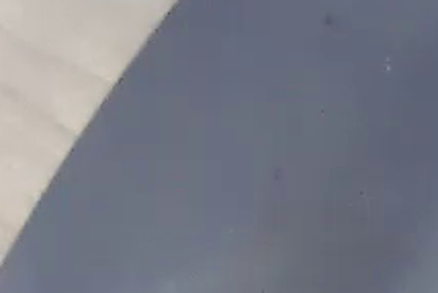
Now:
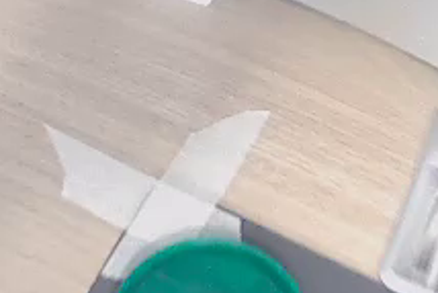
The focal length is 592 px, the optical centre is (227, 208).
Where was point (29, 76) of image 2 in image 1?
out of view
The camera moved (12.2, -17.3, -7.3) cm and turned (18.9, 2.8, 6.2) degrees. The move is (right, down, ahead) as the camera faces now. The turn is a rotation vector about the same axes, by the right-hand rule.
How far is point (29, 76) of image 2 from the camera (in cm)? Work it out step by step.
Match in image 1: out of view, so can't triangulate
Estimated depth ≈ 30.3 cm
